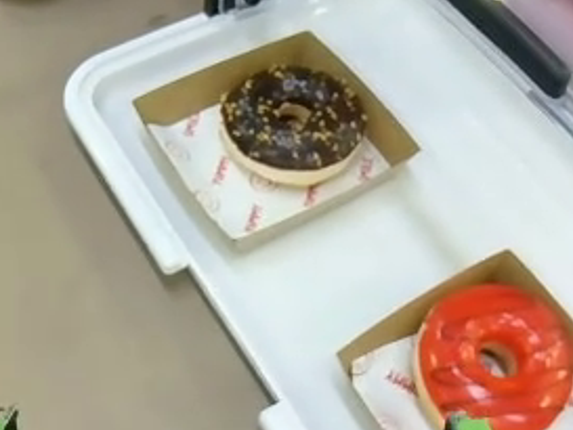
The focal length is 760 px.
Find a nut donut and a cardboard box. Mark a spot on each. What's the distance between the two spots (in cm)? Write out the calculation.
Nut donut: at (292, 124), depth: about 48.6 cm
Cardboard box: at (171, 105), depth: about 50.7 cm
Difference in the image plane: about 8.1 cm
Depth difference = 50.7 - 48.6 = 2.1 cm
Total distance = sqrt(difference in the image plane^2 + depth difference^2) = sqrt(8.1^2 + 2.1^2) = 8.4 cm
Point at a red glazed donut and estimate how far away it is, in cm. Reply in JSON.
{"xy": [498, 324], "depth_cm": 39.8}
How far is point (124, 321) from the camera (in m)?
0.446
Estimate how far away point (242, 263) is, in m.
0.458
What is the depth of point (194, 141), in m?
0.509
